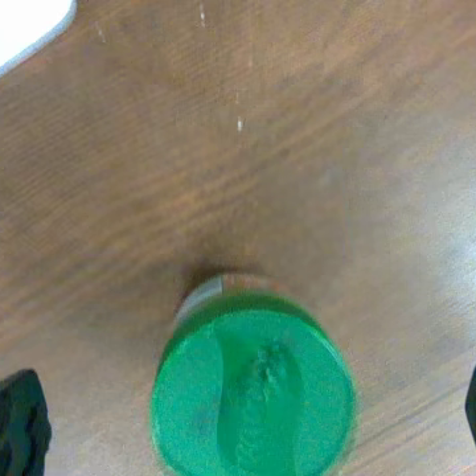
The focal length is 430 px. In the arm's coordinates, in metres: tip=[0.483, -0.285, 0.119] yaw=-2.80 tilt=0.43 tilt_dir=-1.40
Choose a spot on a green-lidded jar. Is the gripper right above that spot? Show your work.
Green-lidded jar: pixel (253, 415)
Where the gripper would land: (247, 346)
Error right in the picture ≈ 0.002 m
Error up in the picture ≈ -0.022 m
Picture right, in the arm's axes = (cos(yaw), sin(yaw)) = (cos(-2.80), sin(-2.80)) = (-0.942, -0.335)
Picture up, in the arm's axes = (-sin(yaw), cos(yaw)) = (0.335, -0.942)
Move = error right * picture right + error up * picture up = 0.002 * (-0.942, -0.335) + (-0.022) * (0.335, -0.942) = (-0.009, 0.020) m
New position = tip + move = (0.483, -0.285) + (-0.009, 0.020) = (0.474, -0.265) m
Length of the move = sqrt((-0.009)^2 + 0.020^2) = 0.022 m
Lined up (within 0.02 m)? 0.022 >= 0.02, so no
